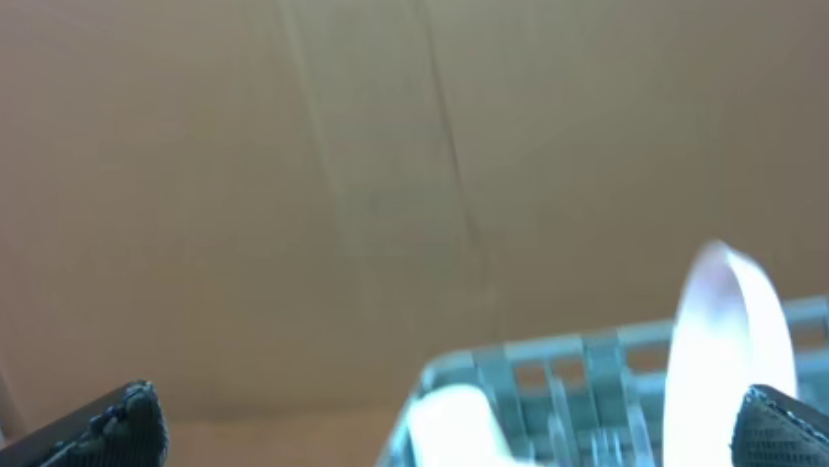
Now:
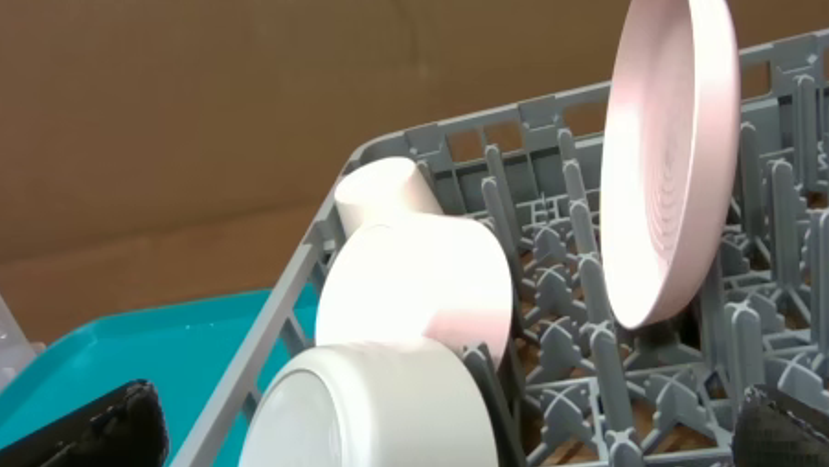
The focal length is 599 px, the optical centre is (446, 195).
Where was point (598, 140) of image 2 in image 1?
[658, 385]
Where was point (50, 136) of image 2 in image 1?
[141, 318]
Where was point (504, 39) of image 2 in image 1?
[568, 271]
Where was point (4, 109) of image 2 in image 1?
[107, 290]
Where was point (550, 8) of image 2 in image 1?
[612, 247]
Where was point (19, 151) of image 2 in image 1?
[109, 329]
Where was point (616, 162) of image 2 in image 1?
[680, 418]
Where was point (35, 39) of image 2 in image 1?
[151, 234]
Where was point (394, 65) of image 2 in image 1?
[464, 285]
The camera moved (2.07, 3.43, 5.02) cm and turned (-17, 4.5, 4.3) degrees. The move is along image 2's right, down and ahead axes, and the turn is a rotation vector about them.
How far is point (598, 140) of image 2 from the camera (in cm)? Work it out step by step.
Match in image 1: (658, 385)
Lens distortion: small
Without the rotation = (658, 385) rotated by (17, -4.5, -4.3) degrees = (605, 186)
Parallax in y = 186 - 140 = 46 px
Pixels from centre = 186 - 195 = -9 px
Depth = (focal length * move down - pixels from centre * move ahead) / parallax = (599 * 3.43 - (-9) * 5.02) / 46 = (2054.57 - (-45.18)) / 46 = 2099.75 / 46 = 45.6 cm
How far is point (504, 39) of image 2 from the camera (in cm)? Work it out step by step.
Match in image 1: (568, 271)
Lens distortion: small
Without the rotation = (568, 271) rotated by (17, -4.5, -4.3) degrees = (519, 84)
Parallax in y = 84 - 39 = 45 px
Pixels from centre = 84 - 195 = -111 px
Depth = (focal length * move down - pixels from centre * move ahead) / parallax = (599 * 3.43 - (-111) * 5.02) / 45 = (2054.57 - (-557.22)) / 45 = 2611.79 / 45 = 58.0 cm
